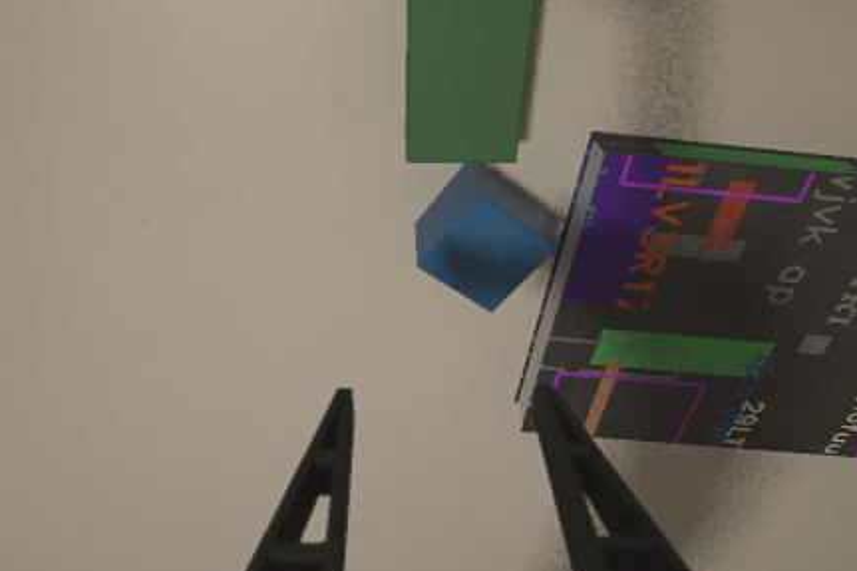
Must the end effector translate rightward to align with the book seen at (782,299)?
yes

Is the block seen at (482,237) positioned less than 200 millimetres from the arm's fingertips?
yes

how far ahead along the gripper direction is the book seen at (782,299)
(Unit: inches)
It's 5.0 inches.

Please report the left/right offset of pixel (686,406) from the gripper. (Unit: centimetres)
From here, 15.0 centimetres to the right.

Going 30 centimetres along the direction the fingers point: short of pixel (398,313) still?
no

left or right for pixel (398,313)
From what I can see, left.

